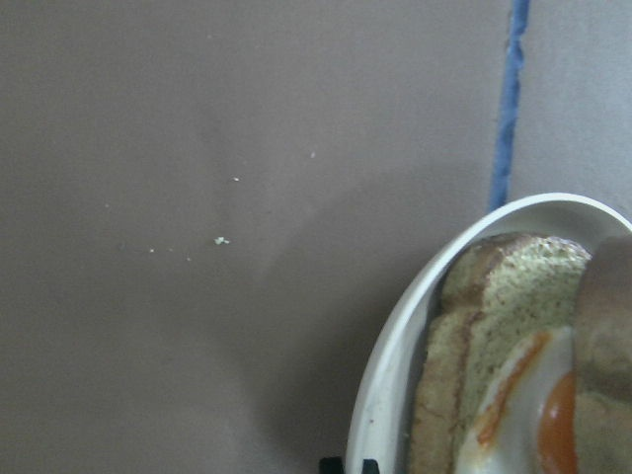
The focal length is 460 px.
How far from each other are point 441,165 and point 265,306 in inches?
3.86

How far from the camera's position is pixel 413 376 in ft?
0.548

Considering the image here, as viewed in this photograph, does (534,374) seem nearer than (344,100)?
Yes

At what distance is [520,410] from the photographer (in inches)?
6.14

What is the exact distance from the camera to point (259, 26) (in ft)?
0.574

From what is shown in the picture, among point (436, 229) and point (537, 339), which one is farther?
point (436, 229)

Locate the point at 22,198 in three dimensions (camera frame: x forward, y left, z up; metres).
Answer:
(0.156, 0.100, 0.014)

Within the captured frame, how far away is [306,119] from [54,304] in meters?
0.115

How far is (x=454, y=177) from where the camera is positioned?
0.204m

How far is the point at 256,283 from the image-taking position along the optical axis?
181 mm

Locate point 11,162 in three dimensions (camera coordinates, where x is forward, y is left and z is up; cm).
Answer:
(15.5, 10.3, 2.6)

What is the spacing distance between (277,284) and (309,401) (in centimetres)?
5.1

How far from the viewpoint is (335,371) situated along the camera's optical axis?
0.634 feet

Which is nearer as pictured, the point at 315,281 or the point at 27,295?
the point at 27,295

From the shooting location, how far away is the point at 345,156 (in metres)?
0.189

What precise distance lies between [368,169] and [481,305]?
0.237 feet

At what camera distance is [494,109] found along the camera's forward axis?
0.208 metres

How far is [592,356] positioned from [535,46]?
0.468 feet

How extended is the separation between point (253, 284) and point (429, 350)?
71mm

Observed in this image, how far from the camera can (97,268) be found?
16.5cm

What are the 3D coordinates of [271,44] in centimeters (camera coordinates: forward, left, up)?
(17.7, 1.7, 7.5)
